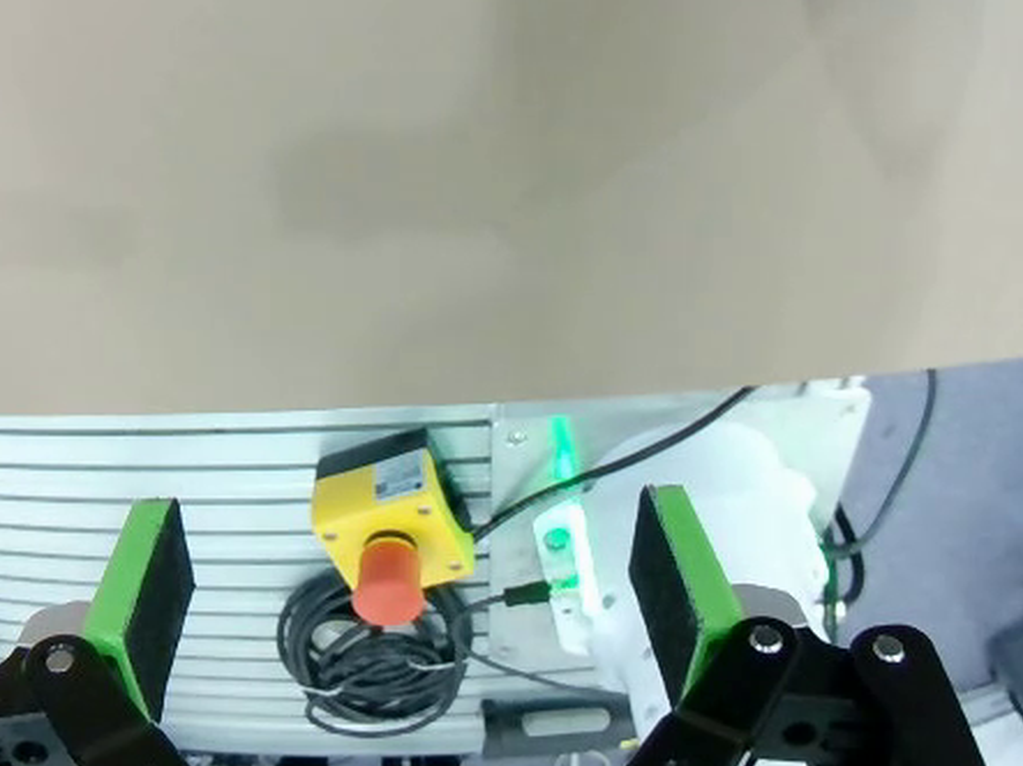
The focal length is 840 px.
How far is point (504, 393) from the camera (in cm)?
30.6
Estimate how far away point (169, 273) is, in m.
0.279
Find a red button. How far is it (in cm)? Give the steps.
Position in the image: (386, 596)
Endpoints: (359, 582), (419, 582)
Apparent size = 419 − 359 = 60 px
Actual size ≈ 3.2 cm
Depth = focal length × actual size ÷ apparent size = 840 × 3.2 ÷ 60 = 44.8 cm
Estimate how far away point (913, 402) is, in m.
1.415
